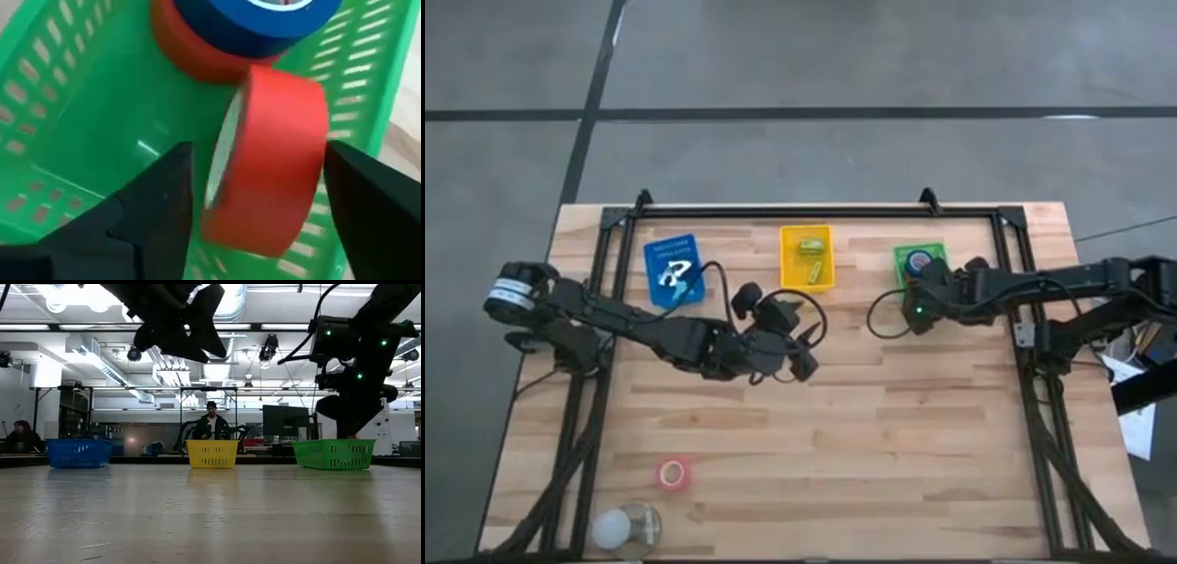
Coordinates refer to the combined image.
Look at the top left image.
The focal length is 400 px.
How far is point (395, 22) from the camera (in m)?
0.15
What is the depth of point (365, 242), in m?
0.08
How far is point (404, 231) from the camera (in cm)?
7.0
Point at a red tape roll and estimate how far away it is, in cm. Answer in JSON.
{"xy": [269, 165], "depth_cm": 10.5}
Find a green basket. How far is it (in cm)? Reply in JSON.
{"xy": [26, 142], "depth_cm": 13.6}
